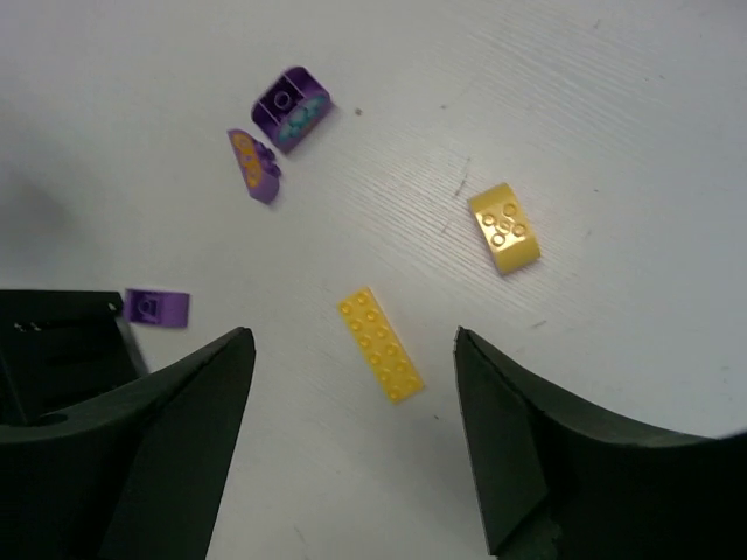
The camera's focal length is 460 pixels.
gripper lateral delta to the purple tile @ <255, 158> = 3.8 in left
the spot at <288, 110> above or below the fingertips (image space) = above
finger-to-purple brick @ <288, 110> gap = 11.1 in
